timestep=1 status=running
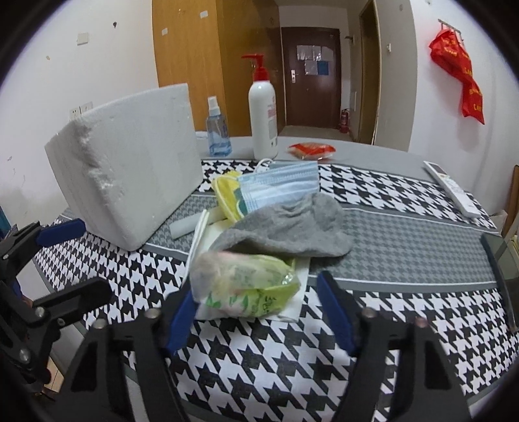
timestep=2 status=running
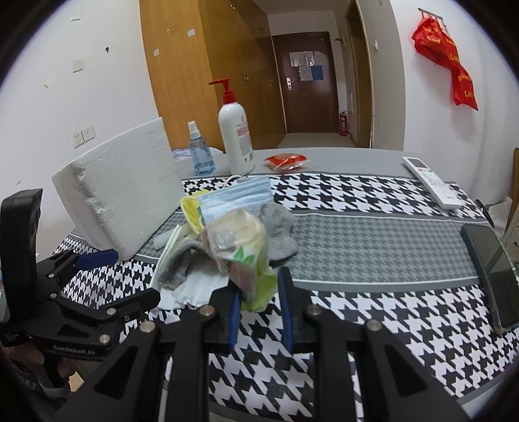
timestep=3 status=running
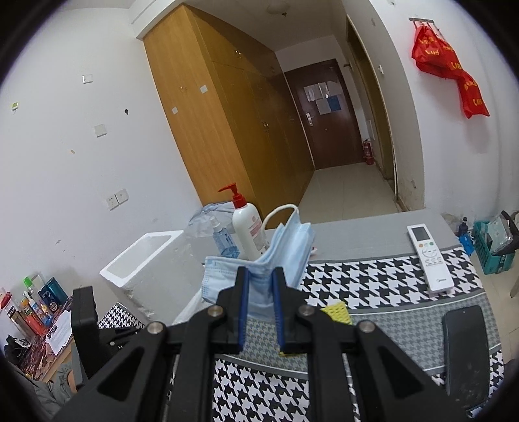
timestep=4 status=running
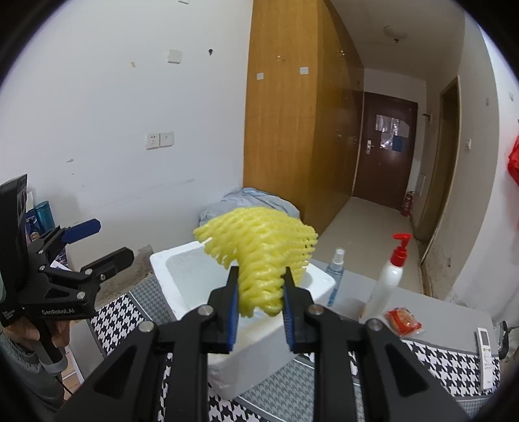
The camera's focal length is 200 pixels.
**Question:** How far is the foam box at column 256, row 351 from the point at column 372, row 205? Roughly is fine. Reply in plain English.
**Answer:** The real-world distance between the foam box at column 256, row 351 and the point at column 372, row 205 is approximately 3.63 m.

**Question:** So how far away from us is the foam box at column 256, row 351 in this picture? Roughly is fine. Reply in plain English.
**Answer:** The photo places the foam box at column 256, row 351 at a depth of 0.15 m.

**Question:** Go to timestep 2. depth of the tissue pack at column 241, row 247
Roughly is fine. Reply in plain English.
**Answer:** The estimated depth of the tissue pack at column 241, row 247 from the camera is 0.08 m.

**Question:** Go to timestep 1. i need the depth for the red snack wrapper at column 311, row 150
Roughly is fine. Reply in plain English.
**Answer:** The camera is separated from the red snack wrapper at column 311, row 150 by 0.33 m.

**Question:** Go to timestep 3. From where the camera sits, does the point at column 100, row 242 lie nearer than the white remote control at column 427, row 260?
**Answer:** nope

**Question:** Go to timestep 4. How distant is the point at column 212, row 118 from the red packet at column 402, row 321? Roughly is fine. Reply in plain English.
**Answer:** The distance separating the red packet at column 402, row 321 and the point at column 212, row 118 is roughly 1.42 m.

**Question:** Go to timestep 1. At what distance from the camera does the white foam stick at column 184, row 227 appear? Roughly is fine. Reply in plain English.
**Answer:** Looking through the camera, the white foam stick at column 184, row 227 is about 0.21 m away.

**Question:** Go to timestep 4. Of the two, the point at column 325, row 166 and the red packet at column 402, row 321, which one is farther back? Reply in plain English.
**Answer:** Out of the point at column 325, row 166 and the red packet at column 402, row 321, the one further from the camera is the point at column 325, row 166.

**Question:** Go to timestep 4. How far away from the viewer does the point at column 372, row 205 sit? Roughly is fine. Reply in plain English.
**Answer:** The point at column 372, row 205 is at a depth of 3.14 m.

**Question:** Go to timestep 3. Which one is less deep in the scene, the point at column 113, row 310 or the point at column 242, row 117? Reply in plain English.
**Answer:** Looking at the point at column 113, row 310 and the point at column 242, row 117, what sits nearer the lens is the point at column 113, row 310.

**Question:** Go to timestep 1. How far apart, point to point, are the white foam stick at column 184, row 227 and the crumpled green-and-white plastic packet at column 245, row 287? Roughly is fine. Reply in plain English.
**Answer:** The 3D distance between the white foam stick at column 184, row 227 and the crumpled green-and-white plastic packet at column 245, row 287 comes to 0.14 m.

